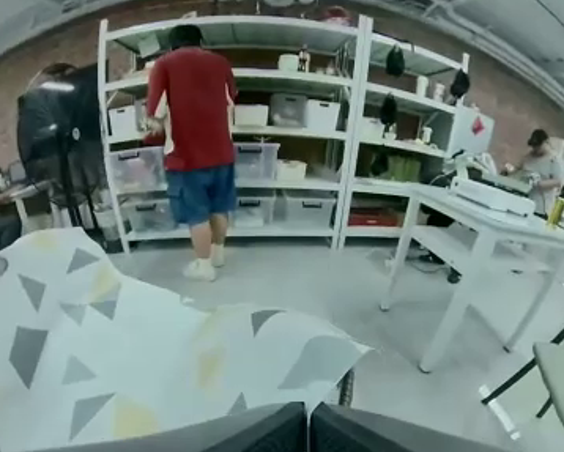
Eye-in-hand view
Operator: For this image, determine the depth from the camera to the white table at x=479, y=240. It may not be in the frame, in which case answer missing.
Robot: 68 cm
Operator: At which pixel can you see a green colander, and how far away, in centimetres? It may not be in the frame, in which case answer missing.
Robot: missing
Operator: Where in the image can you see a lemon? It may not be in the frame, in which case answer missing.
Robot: missing
